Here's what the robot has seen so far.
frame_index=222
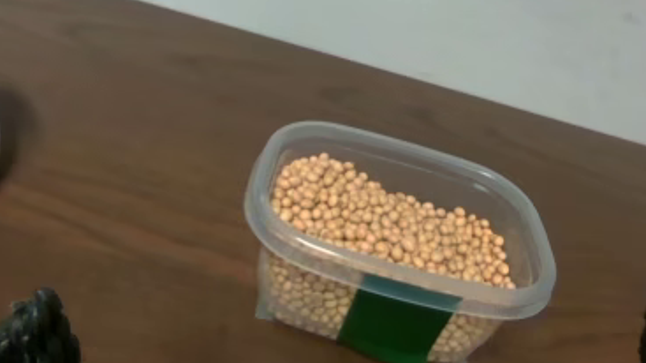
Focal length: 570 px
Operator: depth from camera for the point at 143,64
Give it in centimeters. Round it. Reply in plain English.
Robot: The point at 143,64 appears at a camera distance of 49 centimeters.
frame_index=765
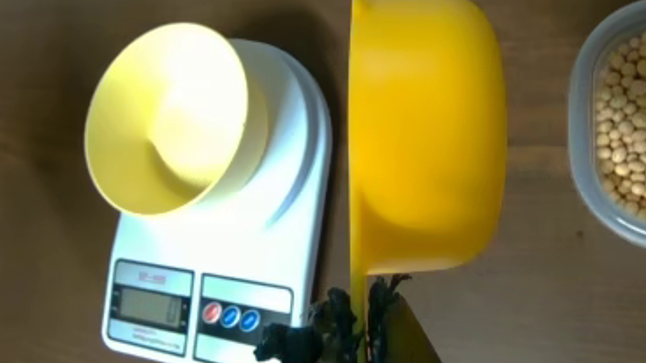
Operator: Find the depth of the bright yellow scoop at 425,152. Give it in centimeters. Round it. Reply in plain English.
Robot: The camera sees the bright yellow scoop at 425,152 at a depth of 9 centimeters.
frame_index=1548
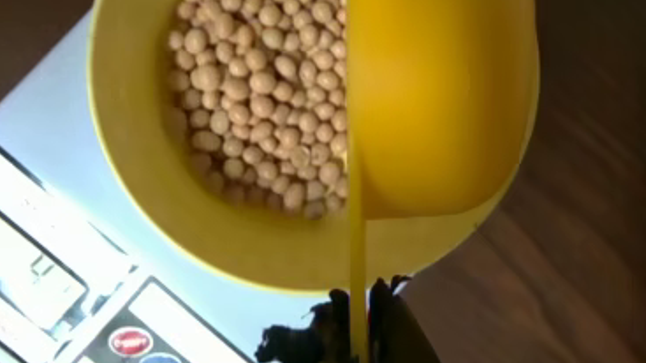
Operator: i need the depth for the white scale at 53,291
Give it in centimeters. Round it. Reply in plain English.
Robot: The white scale at 53,291 is at a depth of 21 centimeters.
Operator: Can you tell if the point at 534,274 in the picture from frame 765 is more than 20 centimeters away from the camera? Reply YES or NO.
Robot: YES
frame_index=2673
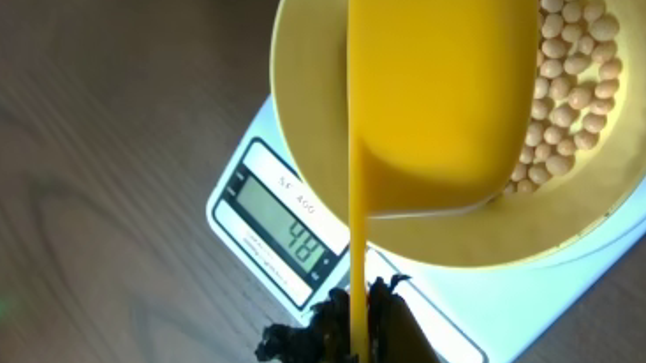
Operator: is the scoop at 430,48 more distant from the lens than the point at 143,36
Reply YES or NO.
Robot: NO
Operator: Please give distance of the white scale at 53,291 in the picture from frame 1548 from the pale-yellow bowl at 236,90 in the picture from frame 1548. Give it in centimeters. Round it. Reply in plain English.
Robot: The real-world distance between the white scale at 53,291 in the picture from frame 1548 and the pale-yellow bowl at 236,90 in the picture from frame 1548 is approximately 10 centimeters.
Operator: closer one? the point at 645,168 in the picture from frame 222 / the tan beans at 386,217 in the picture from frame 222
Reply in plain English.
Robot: For the point at 645,168 in the picture from frame 222 versus the tan beans at 386,217 in the picture from frame 222, closer to the camera is the tan beans at 386,217 in the picture from frame 222.
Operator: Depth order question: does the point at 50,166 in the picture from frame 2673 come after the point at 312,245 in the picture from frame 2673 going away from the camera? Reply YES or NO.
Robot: YES
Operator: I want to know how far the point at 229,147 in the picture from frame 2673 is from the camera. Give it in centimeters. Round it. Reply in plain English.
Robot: The point at 229,147 in the picture from frame 2673 appears at a camera distance of 30 centimeters.
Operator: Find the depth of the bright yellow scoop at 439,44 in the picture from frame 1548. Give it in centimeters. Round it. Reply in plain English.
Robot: The distance between the lens and the bright yellow scoop at 439,44 in the picture from frame 1548 is 8 centimeters.
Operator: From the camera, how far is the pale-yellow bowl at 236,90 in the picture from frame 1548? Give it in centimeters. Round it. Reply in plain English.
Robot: The pale-yellow bowl at 236,90 in the picture from frame 1548 sits 17 centimeters from the camera.
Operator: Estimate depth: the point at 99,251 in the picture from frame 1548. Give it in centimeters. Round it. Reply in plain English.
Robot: The z-distance from the camera to the point at 99,251 in the picture from frame 1548 is 21 centimeters.
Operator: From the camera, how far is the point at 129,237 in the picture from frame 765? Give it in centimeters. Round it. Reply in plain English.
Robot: The image puts the point at 129,237 in the picture from frame 765 at a depth of 41 centimeters.
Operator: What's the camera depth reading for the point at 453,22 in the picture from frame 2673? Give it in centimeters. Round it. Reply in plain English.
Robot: The point at 453,22 in the picture from frame 2673 lies at roughly 9 centimeters from the camera.
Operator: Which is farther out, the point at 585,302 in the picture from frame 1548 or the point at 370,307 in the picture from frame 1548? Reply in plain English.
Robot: Comparing the point at 585,302 in the picture from frame 1548 with the point at 370,307 in the picture from frame 1548, the object at greater depth is the point at 585,302 in the picture from frame 1548.
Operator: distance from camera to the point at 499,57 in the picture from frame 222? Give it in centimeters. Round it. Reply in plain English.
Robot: From where the picture was taken, the point at 499,57 in the picture from frame 222 is about 60 centimeters away.
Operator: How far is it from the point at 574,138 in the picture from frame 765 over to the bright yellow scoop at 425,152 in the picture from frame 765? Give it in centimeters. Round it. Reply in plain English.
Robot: From the point at 574,138 in the picture from frame 765 to the bright yellow scoop at 425,152 in the picture from frame 765 it is 19 centimeters.
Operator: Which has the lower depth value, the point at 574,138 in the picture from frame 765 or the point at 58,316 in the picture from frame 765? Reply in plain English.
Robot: Looking at the point at 574,138 in the picture from frame 765 and the point at 58,316 in the picture from frame 765, what sits nearer the lens is the point at 574,138 in the picture from frame 765.
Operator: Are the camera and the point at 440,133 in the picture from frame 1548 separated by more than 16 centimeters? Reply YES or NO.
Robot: NO
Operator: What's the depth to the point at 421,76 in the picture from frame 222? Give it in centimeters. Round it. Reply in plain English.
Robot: In camera coordinates, the point at 421,76 in the picture from frame 222 has a depth of 62 centimeters.
